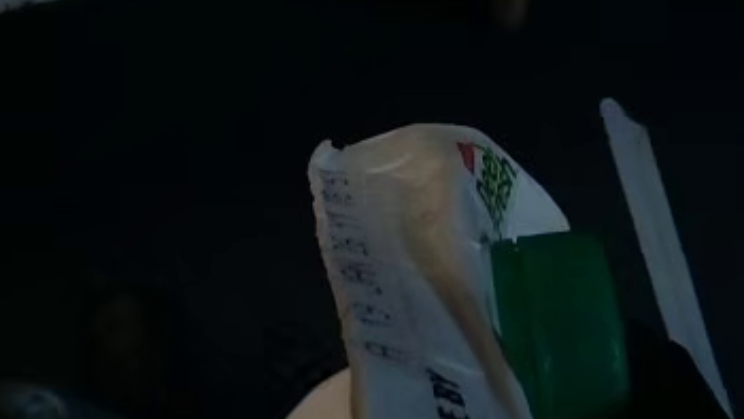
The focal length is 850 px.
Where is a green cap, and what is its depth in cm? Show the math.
Location: (551, 326)
Opposite edges: (508, 362), (624, 335)
Apparent span = √((624 - 508)² + (362 - 335)²) = 119 px
True span ≈ 1.2 cm
Depth = focal length · true span / apparent span = 850 · 1.2 / 119 = 8.6 cm
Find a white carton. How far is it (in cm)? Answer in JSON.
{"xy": [421, 326], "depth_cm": 7.8}
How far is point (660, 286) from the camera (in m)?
0.728
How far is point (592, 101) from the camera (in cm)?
72.3
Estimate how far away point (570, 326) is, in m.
0.082
